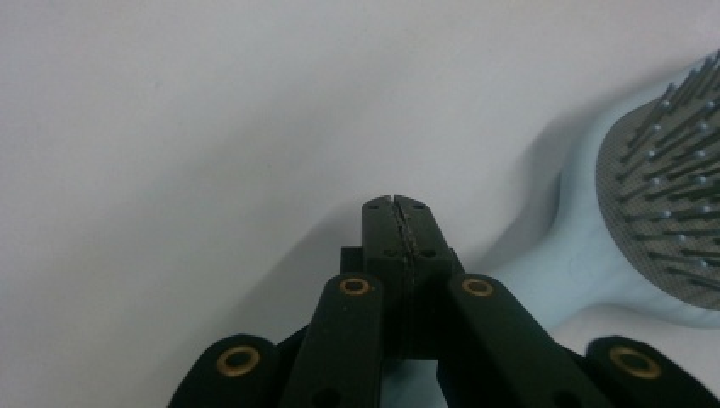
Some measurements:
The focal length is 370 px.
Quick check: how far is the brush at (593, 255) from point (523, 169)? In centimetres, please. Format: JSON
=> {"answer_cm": 3.5}
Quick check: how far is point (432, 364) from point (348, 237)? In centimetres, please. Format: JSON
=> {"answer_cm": 4.7}
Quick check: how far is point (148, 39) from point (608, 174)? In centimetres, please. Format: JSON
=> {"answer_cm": 17.3}
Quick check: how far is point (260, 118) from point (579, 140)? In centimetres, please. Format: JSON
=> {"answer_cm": 11.3}
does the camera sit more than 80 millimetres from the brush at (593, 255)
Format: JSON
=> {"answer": true}
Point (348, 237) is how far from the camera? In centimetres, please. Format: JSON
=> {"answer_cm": 11.9}
